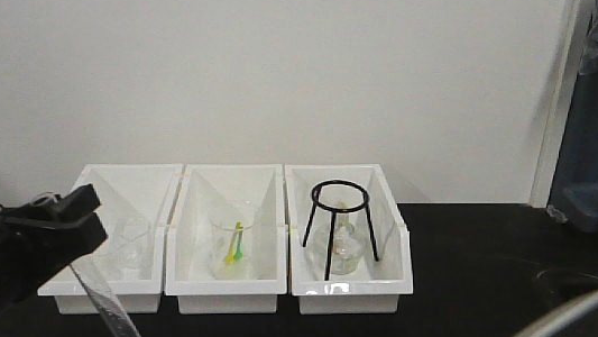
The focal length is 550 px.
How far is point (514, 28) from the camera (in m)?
0.870
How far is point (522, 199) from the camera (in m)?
0.997
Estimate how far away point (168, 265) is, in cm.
71.2
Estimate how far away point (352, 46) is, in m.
0.872
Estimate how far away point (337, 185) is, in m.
0.888
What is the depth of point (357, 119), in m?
0.920
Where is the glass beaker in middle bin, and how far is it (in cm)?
(224, 222), 90.5 cm
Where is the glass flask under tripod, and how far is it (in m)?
(338, 248), 0.814 m
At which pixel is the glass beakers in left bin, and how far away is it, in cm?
(132, 227), 90.3 cm
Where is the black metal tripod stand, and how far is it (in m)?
(315, 192), 0.885 m
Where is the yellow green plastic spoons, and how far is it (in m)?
(235, 253), 0.822 m
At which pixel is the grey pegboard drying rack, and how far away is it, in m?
(594, 183), 0.944 m
